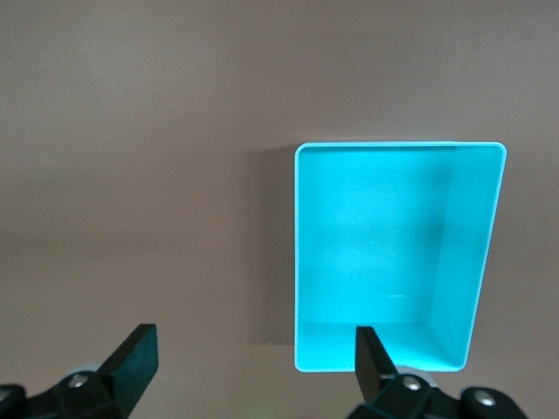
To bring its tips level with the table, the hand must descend 35.2 cm.
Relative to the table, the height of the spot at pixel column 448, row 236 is 1.6 cm.
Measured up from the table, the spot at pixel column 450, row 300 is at 4.9 cm.
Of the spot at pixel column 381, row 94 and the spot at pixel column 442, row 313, the spot at pixel column 381, row 94 is lower.
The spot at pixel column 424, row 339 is 3.7 cm above the table.
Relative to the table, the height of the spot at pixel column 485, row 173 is 7.8 cm.
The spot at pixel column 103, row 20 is 0.0 cm above the table.
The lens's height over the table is 49.2 cm.
